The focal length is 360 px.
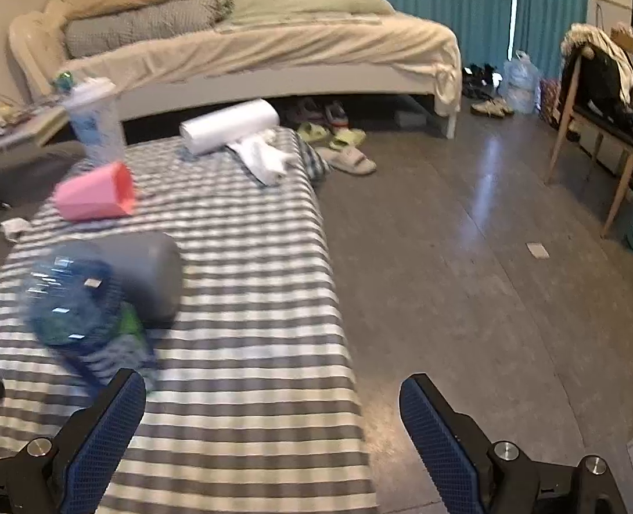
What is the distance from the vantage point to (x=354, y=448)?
201 millimetres

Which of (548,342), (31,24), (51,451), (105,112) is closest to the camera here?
(51,451)

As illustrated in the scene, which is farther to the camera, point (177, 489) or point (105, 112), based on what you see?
point (105, 112)

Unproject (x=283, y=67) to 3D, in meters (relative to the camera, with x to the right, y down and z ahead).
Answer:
(-0.127, -0.849, 1.441)

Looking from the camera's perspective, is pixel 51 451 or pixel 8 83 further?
pixel 8 83

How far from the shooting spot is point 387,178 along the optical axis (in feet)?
4.693

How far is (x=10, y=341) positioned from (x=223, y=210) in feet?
0.900

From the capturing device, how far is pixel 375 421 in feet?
2.328

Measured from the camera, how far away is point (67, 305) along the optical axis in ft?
0.518

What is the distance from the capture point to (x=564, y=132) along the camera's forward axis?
127.1 centimetres

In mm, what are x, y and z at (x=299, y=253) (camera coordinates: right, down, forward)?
(-15, -3, 337)

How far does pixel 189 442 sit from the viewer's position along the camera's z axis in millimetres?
200

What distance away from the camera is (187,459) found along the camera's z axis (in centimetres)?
19.1

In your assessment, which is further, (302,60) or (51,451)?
(302,60)

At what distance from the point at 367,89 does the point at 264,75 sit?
0.476 meters

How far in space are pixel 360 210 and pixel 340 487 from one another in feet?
3.708

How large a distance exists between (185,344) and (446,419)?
22.2 centimetres

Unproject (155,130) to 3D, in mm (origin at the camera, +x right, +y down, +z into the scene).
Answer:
(-848, -701, 1714)

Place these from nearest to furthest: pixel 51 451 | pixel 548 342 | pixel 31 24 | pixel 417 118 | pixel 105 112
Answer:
pixel 51 451 < pixel 105 112 < pixel 548 342 < pixel 31 24 < pixel 417 118

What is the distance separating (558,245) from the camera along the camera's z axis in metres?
1.144

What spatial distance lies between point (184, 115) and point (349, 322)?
1.464 meters

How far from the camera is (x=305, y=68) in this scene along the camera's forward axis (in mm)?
1454

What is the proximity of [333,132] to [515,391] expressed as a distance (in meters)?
1.396
